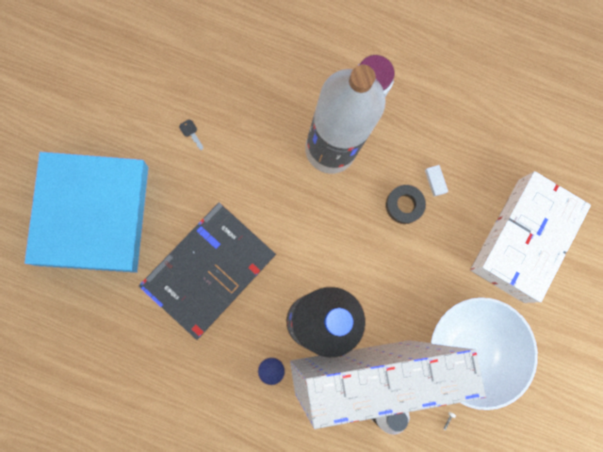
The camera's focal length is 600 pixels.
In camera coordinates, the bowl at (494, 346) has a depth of 100 cm.
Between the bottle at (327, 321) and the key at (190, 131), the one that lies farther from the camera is the key.
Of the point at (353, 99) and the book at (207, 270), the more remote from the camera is the book at (207, 270).
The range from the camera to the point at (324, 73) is 105 cm.
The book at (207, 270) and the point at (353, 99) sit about 38 cm from each other.
